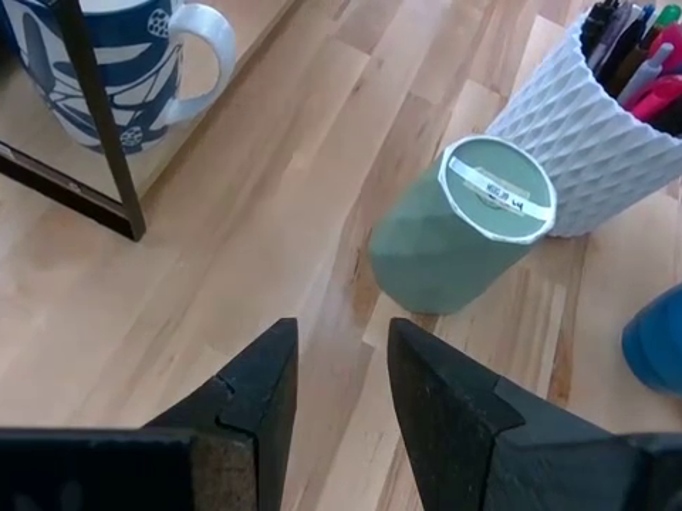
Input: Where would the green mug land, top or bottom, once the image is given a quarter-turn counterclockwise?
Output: top
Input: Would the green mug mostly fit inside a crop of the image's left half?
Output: no
